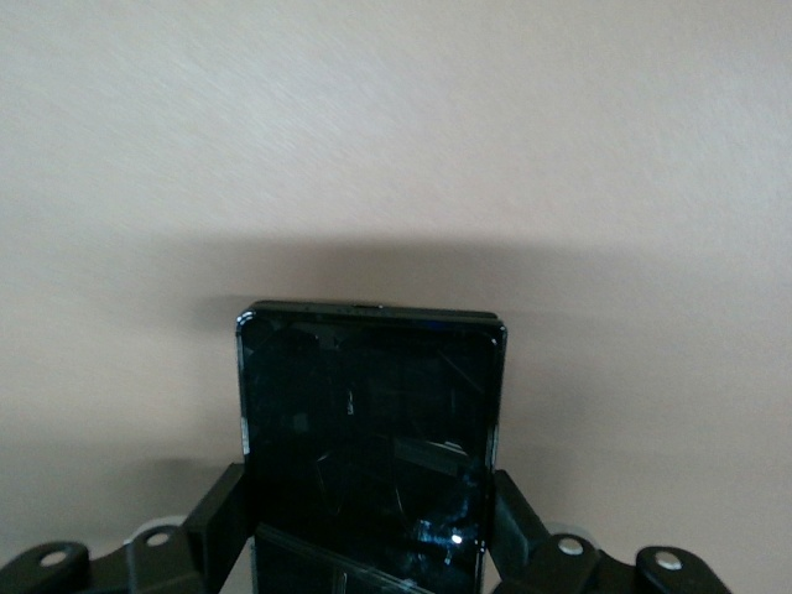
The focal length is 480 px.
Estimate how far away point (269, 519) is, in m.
0.14
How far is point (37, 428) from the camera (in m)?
0.15
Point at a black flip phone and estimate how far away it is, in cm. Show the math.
Pixel: (373, 402)
Endpoints: (244, 447), (494, 447)
Span in the image = 494 - 244 = 250 px
Actual span ≈ 6.9 cm
Depth = focal length · actual span / span in the image = 480 · 6.9 / 250 = 13.2 cm
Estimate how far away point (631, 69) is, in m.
0.14
